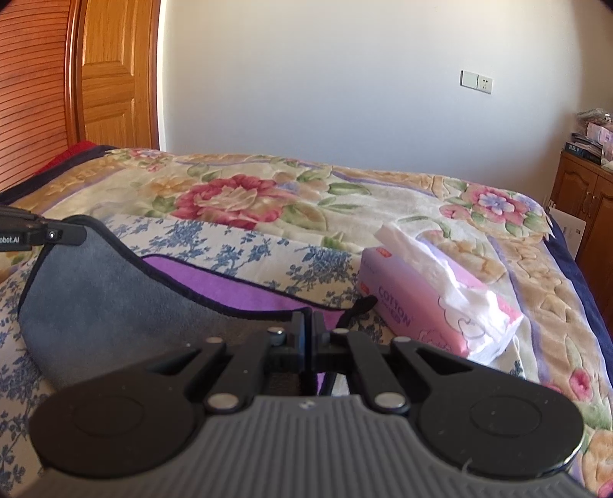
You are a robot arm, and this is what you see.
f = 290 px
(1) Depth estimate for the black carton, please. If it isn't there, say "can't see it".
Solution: can't see it
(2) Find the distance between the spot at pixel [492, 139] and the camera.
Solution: 114.3 cm
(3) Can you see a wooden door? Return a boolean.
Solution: True
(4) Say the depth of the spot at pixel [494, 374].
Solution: 5.8 cm
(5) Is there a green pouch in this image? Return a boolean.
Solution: False
